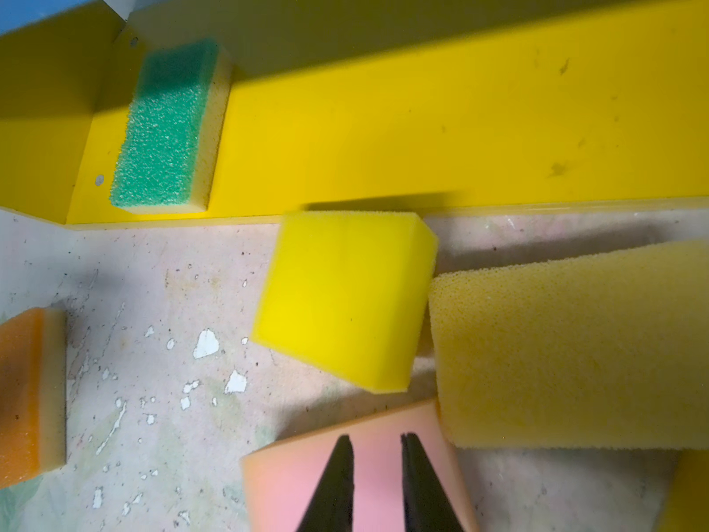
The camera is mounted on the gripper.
hey which is further back, the spot at (58, 56) or the spot at (441, 451)
=> The spot at (58, 56) is further away.
Compute the depth difference, the spot at (199, 130) minus the spot at (407, 198). (Unit: inches) Round it.
=> Roughly 2 inches farther from the camera.
For the log: distance between the spot at (512, 451) and the spot at (58, 56) in inches? Round it.
=> 16 inches
Let me know how far beyond the spot at (512, 451) the spot at (131, 296) sits along the viewing direction. (Unit: inches) Round it.
=> The gap is 4 inches.
how far the spot at (441, 451) from the spot at (294, 476)
(Unit: inches) Round it.
=> Roughly 3 inches in a straight line.
